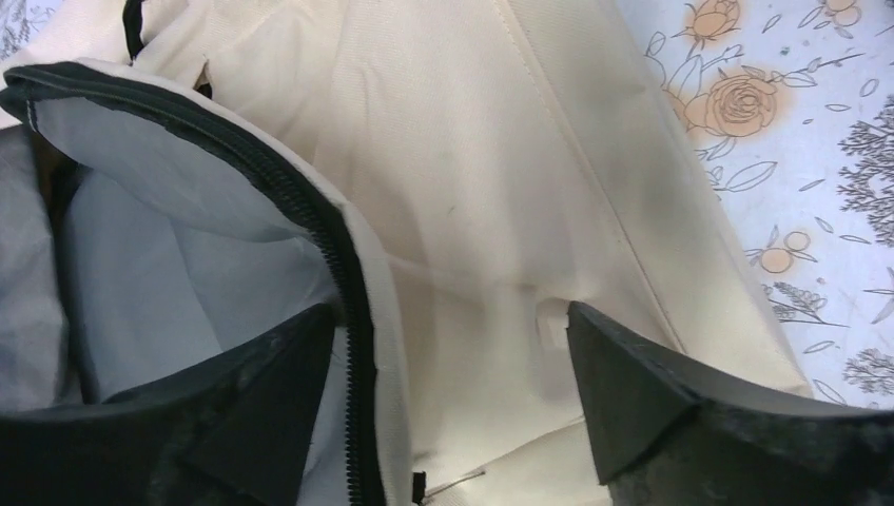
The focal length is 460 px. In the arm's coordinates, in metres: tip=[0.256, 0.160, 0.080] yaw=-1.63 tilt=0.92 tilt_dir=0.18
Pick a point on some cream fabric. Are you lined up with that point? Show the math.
Cream fabric: pixel (473, 111)
Spot straight below the gripper: (472, 305)
Gap right in the image ≈ 0.002 m
Gap up in the image ≈ 0.075 m
Image right, in the arm's axes = (cos(yaw), sin(yaw)) = (cos(-1.63), sin(-1.63)) = (-0.059, -0.998)
Image up, in the arm's axes = (-sin(yaw), cos(yaw)) = (0.998, -0.059)
Move = gap right × image right + gap up × image up = 0.002 × (-0.059, -0.998) + 0.075 × (0.998, -0.059) = (0.075, -0.006) m
New position = tip + move = (0.256, 0.160) + (0.075, -0.006) = (0.331, 0.154) m
Distance to move = √(0.075² + (-0.006)²) = 0.075 m
Lined up (within 0.02 m)? 0.075 ≥ 0.02, so no
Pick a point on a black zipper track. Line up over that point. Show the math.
Black zipper track: pixel (66, 79)
Spot straight below the gripper: (472, 305)
Gap right in the image ≈ -0.108 m
Gap up in the image ≈ 0.074 m
Image right, in the arm's axes = (cos(yaw), sin(yaw)) = (cos(-1.63), sin(-1.63)) = (-0.059, -0.998)
Image up, in the arm's axes = (-sin(yaw), cos(yaw)) = (0.998, -0.059)
Move = gap right × image right + gap up × image up = -0.108 × (-0.059, -0.998) + 0.074 × (0.998, -0.059) = (0.080, 0.103) m
New position = tip + move = (0.256, 0.160) + (0.080, 0.103) = (0.336, 0.263) m
Distance to move = √(0.080² + 0.103²) = 0.130 m
Lined up already (within 0.02 m)? 0.130 ≥ 0.02, so no
